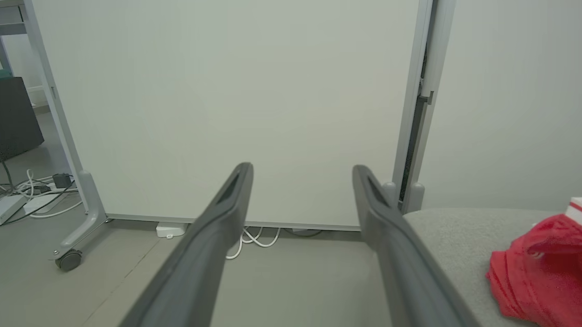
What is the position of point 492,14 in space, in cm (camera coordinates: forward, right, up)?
(51.0, 44.3, 33.0)

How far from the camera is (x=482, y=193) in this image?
69.6cm

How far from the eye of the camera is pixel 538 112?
57.8 cm

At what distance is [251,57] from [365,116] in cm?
32.3

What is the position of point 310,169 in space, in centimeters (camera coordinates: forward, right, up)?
(72.9, 5.6, -1.7)

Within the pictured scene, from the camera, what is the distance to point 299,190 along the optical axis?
0.76 meters

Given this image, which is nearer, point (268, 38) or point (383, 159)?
point (268, 38)

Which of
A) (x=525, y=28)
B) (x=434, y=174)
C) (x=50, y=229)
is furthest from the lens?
(x=50, y=229)

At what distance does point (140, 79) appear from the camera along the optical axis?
0.68 m

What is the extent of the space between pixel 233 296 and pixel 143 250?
367 millimetres

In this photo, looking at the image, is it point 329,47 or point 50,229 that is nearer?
point 329,47

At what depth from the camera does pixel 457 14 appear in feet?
1.71

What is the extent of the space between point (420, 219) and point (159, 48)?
70.6 centimetres

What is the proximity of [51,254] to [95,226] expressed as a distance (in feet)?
0.51

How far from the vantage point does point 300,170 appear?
73.6cm

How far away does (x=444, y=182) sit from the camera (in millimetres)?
699

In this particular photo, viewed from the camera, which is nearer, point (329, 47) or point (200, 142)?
point (329, 47)

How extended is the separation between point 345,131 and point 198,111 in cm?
40.2

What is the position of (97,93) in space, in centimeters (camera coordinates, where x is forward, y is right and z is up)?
(71.2, -53.8, 19.6)

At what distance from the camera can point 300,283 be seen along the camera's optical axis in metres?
0.71

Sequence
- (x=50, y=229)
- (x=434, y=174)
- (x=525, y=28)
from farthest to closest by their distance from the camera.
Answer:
(x=50, y=229) → (x=434, y=174) → (x=525, y=28)

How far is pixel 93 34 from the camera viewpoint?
2.117ft

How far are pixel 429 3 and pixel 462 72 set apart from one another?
178 millimetres
